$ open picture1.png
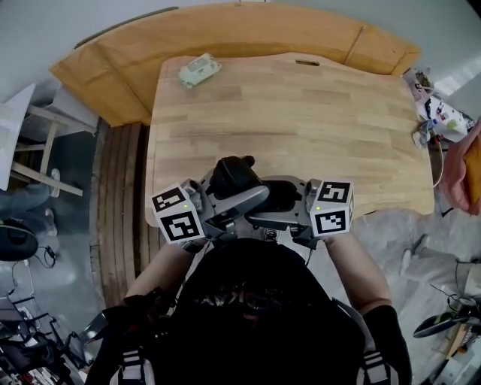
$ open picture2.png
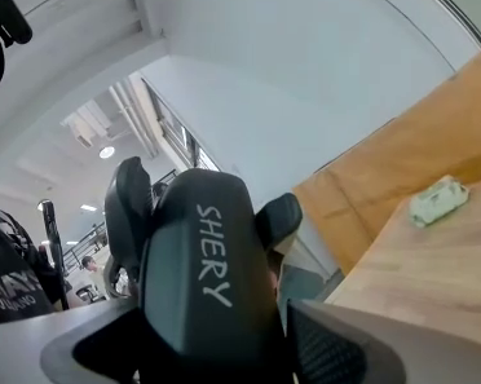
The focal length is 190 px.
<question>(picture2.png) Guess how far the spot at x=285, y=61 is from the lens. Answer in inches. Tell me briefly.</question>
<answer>Looks like 31.7 inches.</answer>
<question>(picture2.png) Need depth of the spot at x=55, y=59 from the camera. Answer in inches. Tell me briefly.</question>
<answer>Estimated at 37.3 inches.</answer>
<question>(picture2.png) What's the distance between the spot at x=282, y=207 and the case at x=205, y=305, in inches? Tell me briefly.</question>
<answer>About 2.5 inches.</answer>
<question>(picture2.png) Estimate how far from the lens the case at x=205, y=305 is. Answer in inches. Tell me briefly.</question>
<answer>It's 3.2 inches away.</answer>
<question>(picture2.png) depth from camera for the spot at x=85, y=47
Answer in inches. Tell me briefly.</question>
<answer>The camera is 42.3 inches from the spot at x=85, y=47.</answer>
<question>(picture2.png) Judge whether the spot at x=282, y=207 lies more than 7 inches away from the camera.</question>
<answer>No.</answer>
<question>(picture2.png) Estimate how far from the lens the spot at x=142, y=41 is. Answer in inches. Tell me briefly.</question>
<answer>It's 51.6 inches away.</answer>
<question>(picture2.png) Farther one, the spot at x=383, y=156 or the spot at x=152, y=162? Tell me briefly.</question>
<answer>The spot at x=152, y=162 is farther.</answer>
